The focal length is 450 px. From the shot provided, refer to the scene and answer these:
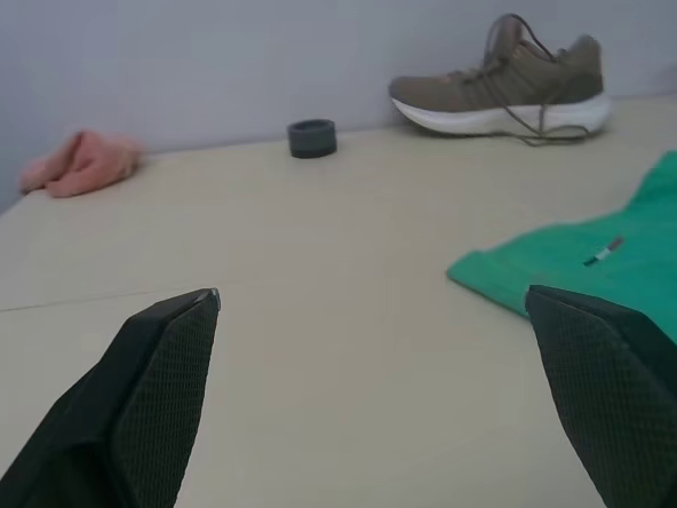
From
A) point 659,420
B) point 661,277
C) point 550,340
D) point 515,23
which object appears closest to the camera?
point 659,420

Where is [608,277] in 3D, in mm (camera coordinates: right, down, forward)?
(168, 15, 278)

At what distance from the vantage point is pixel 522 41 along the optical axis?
553 mm

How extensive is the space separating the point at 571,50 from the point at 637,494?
619 millimetres

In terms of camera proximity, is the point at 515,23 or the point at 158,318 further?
the point at 515,23

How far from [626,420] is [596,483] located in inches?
0.65

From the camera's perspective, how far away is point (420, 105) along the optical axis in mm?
615

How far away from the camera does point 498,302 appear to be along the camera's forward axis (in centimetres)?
28.9

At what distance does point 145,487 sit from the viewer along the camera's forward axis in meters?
0.064

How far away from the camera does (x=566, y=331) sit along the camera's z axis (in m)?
0.086

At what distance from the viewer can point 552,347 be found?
9.2 centimetres

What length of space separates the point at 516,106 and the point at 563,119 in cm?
5.8

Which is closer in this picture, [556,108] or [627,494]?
[627,494]

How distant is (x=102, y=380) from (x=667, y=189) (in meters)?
0.424

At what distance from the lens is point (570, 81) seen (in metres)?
0.546

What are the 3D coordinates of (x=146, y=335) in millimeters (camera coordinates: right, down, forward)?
(-31, 13, 72)

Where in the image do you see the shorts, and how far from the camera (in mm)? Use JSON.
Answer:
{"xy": [646, 236], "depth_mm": 315}

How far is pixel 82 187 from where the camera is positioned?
1.864 feet
